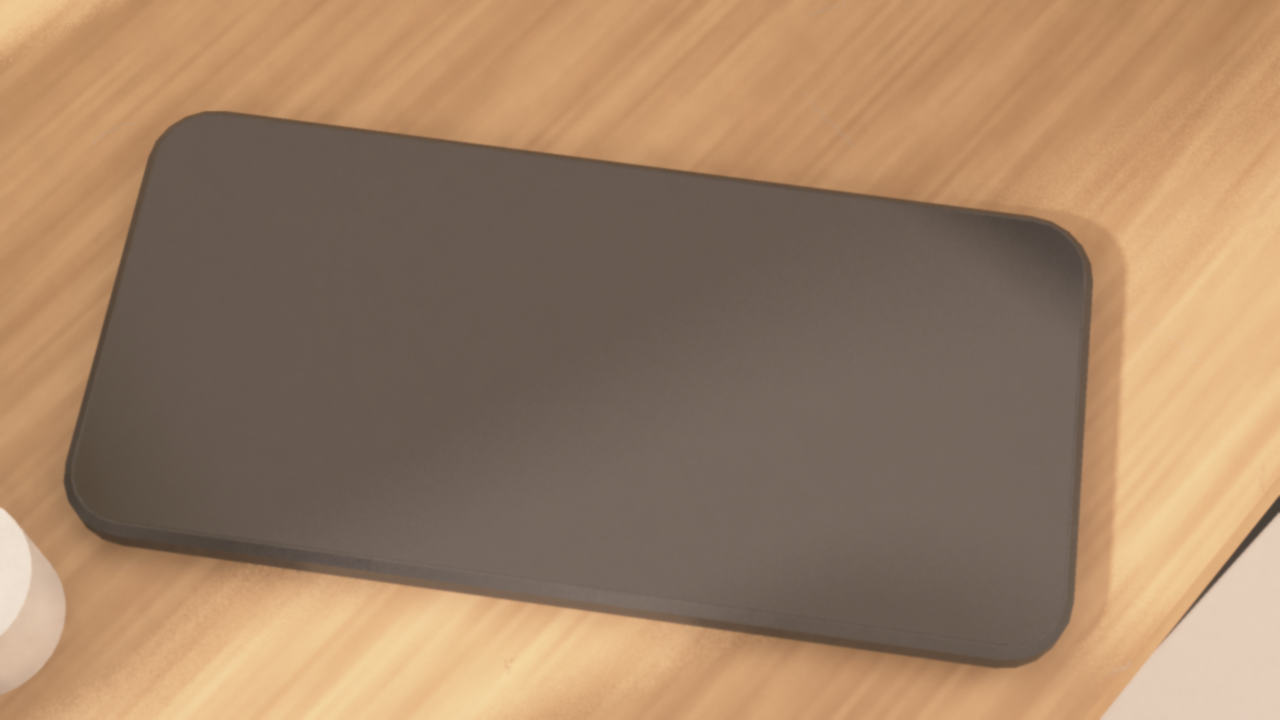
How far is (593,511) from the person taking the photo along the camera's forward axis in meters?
0.32

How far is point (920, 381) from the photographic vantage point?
0.33 metres

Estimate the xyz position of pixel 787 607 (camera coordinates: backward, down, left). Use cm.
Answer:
(-31.8, 3.8, -2.3)

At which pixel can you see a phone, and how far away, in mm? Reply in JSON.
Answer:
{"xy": [595, 388], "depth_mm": 332}

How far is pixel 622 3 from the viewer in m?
0.37

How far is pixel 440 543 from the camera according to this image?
32.1 cm

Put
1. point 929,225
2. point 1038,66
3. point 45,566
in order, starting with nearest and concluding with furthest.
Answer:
1. point 45,566
2. point 929,225
3. point 1038,66

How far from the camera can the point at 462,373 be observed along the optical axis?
1.092 feet

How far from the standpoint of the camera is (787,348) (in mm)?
335

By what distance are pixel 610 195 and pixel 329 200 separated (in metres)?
0.05

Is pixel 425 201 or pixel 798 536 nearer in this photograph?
pixel 798 536

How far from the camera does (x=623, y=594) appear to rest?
12.53 inches

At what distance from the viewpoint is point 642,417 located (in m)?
0.33

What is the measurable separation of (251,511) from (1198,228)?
0.17 metres

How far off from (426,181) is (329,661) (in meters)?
0.08

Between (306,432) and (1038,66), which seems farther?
(1038,66)

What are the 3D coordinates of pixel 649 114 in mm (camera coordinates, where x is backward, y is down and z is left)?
(-362, -43, -2)

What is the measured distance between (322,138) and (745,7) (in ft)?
0.27
